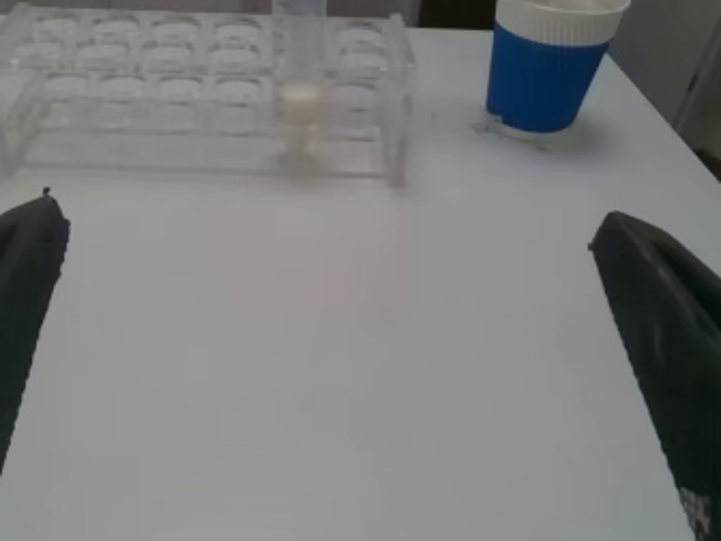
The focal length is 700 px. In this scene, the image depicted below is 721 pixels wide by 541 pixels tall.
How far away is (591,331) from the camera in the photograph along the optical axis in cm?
34.0

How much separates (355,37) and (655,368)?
1.134 ft

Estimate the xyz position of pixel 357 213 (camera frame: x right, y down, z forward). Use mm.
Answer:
(-3, -32, 392)

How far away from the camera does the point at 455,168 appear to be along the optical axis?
0.437 m

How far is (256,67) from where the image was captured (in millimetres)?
385

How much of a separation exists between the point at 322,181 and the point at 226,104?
0.241 ft

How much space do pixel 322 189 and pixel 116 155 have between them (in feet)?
0.415

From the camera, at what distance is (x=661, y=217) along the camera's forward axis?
41.8 centimetres

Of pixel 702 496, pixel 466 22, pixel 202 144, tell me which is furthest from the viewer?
pixel 466 22

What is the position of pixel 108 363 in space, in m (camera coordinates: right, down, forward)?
(-0.110, 0.041, 0.293)

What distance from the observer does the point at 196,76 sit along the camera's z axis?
37.9cm

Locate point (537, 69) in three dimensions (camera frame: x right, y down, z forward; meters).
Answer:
(0.106, -0.122, 0.436)

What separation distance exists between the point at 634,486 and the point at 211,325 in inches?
7.26

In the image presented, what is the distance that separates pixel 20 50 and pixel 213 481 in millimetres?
272

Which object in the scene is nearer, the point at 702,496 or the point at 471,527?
the point at 702,496

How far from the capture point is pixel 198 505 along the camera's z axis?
0.250 m

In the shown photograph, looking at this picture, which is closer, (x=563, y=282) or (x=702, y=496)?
(x=702, y=496)

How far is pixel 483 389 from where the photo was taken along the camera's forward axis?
30.7 cm

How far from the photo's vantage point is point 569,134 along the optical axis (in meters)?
0.482

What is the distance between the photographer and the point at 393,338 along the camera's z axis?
1.062 feet

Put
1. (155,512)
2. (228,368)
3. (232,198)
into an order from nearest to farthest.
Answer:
(155,512), (228,368), (232,198)

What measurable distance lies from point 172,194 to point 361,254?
0.115 meters

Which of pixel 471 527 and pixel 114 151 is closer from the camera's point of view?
pixel 471 527
